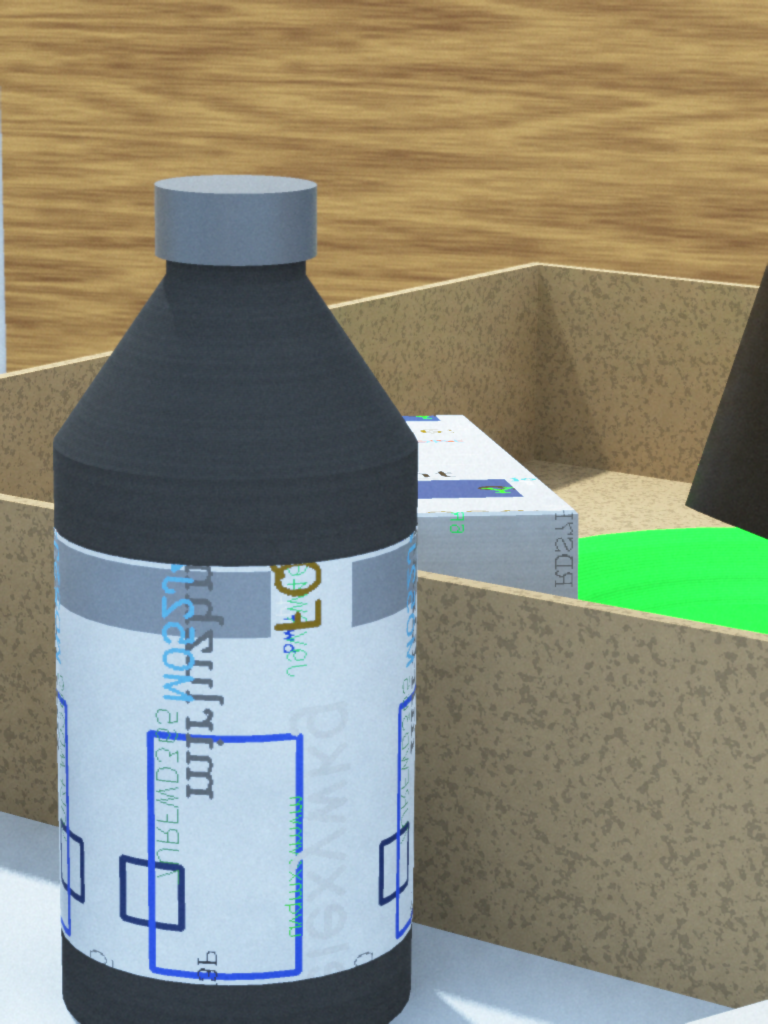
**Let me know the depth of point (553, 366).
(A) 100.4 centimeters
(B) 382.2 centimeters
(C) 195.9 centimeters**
A

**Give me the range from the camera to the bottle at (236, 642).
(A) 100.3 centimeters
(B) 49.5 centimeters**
B

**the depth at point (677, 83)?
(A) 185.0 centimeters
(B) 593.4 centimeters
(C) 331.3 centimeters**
C

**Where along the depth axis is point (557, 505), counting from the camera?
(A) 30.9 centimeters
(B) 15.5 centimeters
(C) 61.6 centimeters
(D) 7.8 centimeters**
C

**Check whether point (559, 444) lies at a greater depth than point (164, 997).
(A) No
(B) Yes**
B

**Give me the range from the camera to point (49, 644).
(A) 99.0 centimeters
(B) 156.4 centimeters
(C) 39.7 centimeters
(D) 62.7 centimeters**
D

